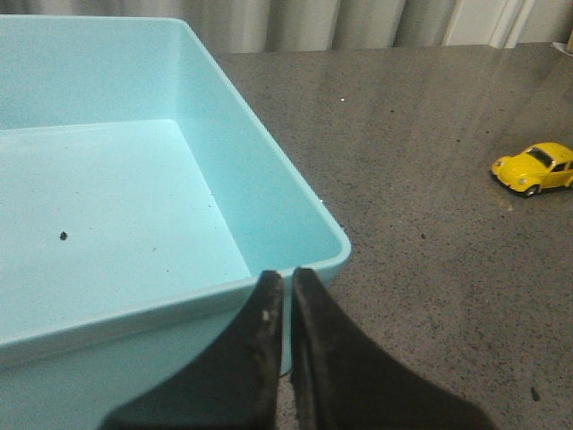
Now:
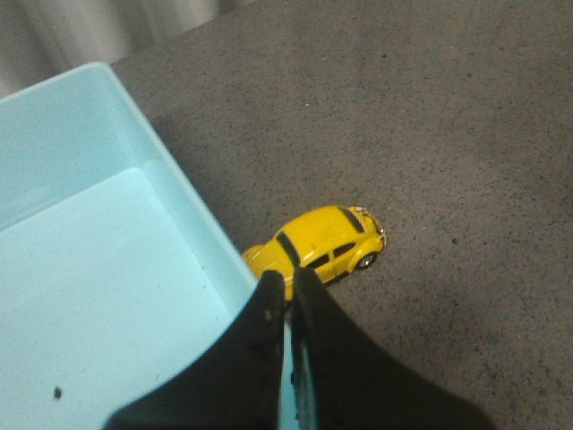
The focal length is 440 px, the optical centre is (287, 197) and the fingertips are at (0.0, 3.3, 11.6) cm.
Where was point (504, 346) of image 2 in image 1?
[449, 310]
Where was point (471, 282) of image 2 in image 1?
[430, 264]
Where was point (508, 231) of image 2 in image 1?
[469, 242]
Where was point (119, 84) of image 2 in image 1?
[197, 39]
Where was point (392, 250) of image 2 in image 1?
[370, 228]
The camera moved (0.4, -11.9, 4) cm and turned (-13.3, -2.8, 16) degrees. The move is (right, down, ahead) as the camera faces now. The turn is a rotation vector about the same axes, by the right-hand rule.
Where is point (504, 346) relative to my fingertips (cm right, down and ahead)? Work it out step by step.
Match in image 1: (449, 310)
Lens distortion: small
Corrected for the turn = (449, 310) rotated by (13.3, 2.8, -16) degrees = (481, 156)
Shift in y = 156 - 346 = -190 px
Pixels from centre = 156 - 197 = -41 px
Depth = (focal length × move down - pixels from centre × move ahead) / shift = (440 × (-11.9) - (-41) × 4) / (-190) = (-5236 - (-164)) / (-190) = -5072 / (-190) = 26.7 cm
Right of the camera ≈ 13.0 cm
Down from the camera ≈ 8.9 cm
From the fingertips = (right, down, depth) - fingertips = (13.0, 8.9, 26.7) - (0.0, 3.3, 11.6) = (13.0, 5.6, 15.1) cm
Is that point where the fingertips would close? no
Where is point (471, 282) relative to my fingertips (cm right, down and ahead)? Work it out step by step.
Match in image 1: (430, 264)
Lens distortion: small
Corrected for the turn = (430, 264) rotated by (13.3, 2.8, -16) degrees = (453, 117)
Shift in y = 117 - 282 = -165 px
Pixels from centre = 117 - 197 = -80 px
Depth = (focal length × move down - pixels from centre × move ahead) / shift = (440 × (-11.9) - (-80) × 4) / (-165) = (-5236 - (-320)) / (-165) = -4916 / (-165) = 29.8 cm
Right of the camera = (x - centre x) × depth / focal length = (471 - 287) × 29.8 / 440 = 12.5 cm
Down from the camera = (y - centre y) × depth / focal length = (282 - 197) × 29.8 / 440 = 5.8 cm
From the fingertips = (right, down, depth) - fingertips = (12.5, 5.8, 29.8) - (0.0, 3.3, 11.6) = (12.5, 2.5, 18.2) cm
Is that point where the fingertips would close? no
